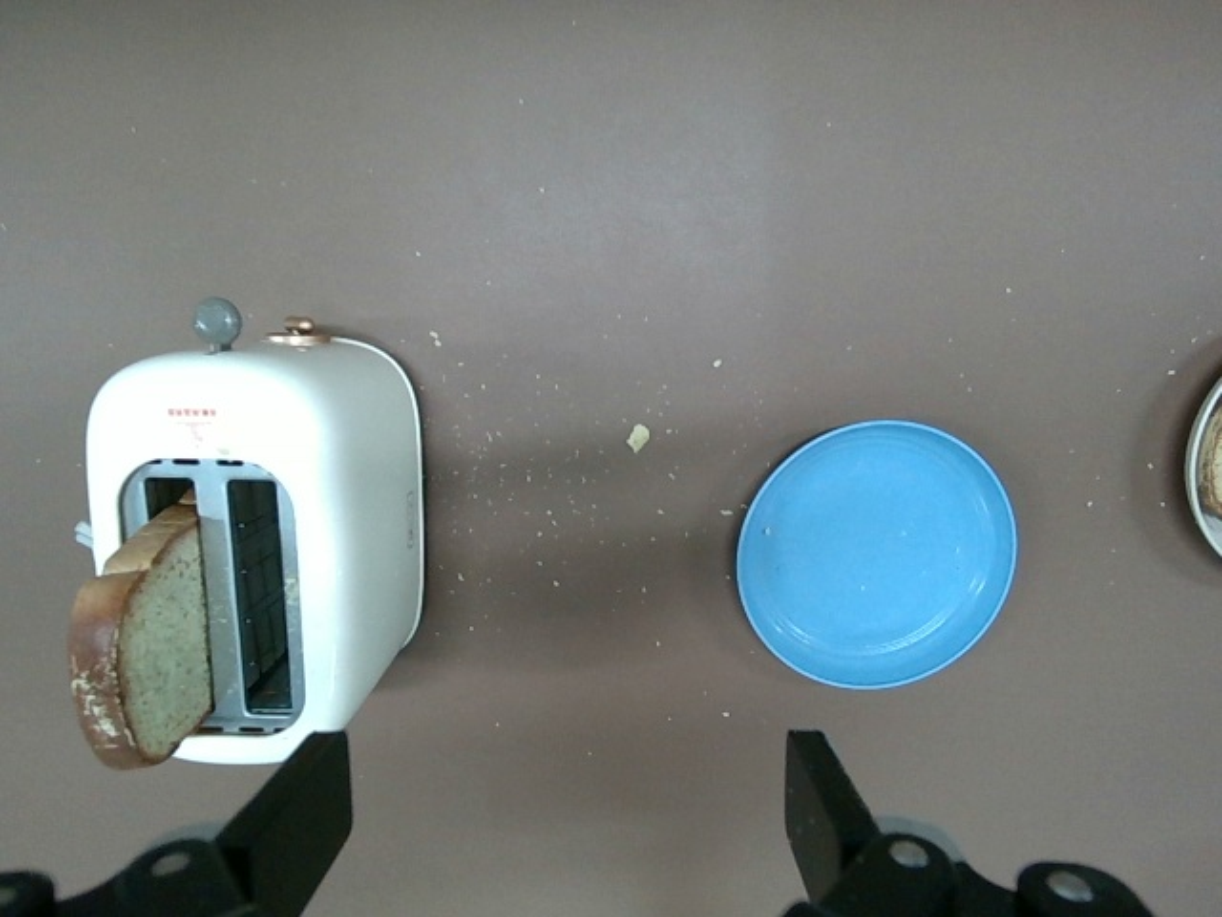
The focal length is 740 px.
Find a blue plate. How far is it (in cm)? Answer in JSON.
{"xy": [881, 535], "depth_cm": 53.6}
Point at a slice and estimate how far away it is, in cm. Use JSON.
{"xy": [138, 635], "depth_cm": 32.4}
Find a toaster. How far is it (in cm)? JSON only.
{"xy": [291, 430], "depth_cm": 36.2}
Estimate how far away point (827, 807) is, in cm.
11.9
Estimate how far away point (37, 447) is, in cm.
52.4
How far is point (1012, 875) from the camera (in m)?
0.60
